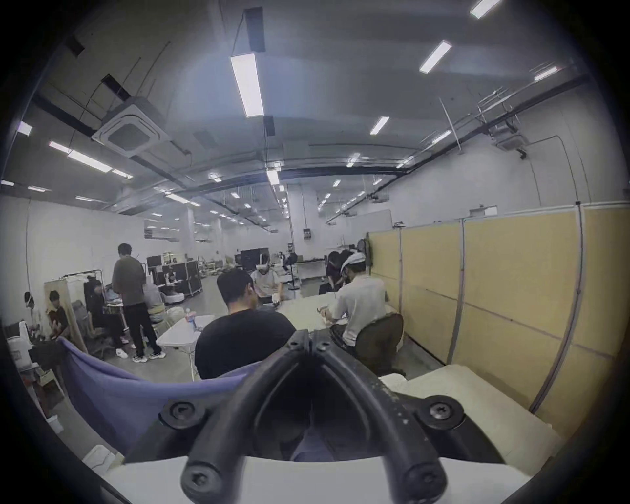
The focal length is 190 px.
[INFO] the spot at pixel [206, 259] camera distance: 6.70 m.
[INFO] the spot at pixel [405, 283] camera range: 2.11 m.
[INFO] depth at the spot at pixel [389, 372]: 1.30 m.
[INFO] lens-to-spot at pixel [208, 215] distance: 6.59 m.
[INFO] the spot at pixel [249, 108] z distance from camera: 2.03 m.
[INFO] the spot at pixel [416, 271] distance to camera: 1.87 m.
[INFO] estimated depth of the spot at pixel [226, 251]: 6.78 m.
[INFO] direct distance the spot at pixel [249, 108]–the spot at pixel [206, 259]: 6.25 m.
